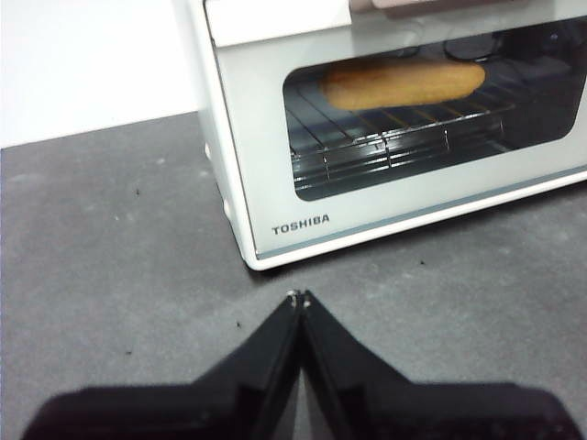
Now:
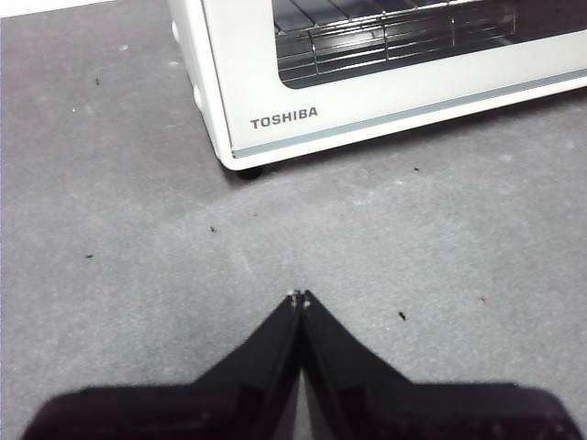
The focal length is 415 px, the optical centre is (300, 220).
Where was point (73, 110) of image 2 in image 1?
[116, 218]
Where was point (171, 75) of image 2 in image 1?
[202, 184]
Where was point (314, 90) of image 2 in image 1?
[326, 200]
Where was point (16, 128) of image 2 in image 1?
[66, 236]
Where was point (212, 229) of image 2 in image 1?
[238, 324]
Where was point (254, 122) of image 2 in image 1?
[275, 229]
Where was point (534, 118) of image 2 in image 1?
[528, 213]
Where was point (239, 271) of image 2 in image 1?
hidden
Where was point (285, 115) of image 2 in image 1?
[302, 222]
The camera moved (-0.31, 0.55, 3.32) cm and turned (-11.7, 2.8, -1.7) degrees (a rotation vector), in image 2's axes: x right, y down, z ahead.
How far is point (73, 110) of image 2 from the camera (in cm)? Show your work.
Same point in image 1: (116, 218)
Lens distortion: small
With the camera's turn undone = (116, 218) rotated by (11.7, -2.8, 1.7) degrees = (88, 125)
Parallax in x = 88 - 73 = 15 px
Pixels from centre = 88 - 300 = -212 px
Depth = (focal length * move right - pixels from centre * move ahead) / parallax = (415 * (-0.31) - (-212) * 3.32) / 15 = (-128.65 - (-703.84)) / 15 = 575.19 / 15 = 38.3 cm
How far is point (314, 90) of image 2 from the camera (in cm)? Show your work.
Same point in image 1: (326, 200)
Lens distortion: small
With the camera's turn undone = (326, 200) rotated by (11.7, -2.8, 1.7) degrees = (308, 114)
Parallax in y = 114 - 90 = 24 px
Pixels from centre = 114 - 220 = -106 px
Depth = (focal length * move down - pixels from centre * move ahead) / parallax = (415 * 0.55 - (-106) * 3.32) / 24 = (228.25 - (-351.92)) / 24 = 580.17 / 24 = 24.2 cm
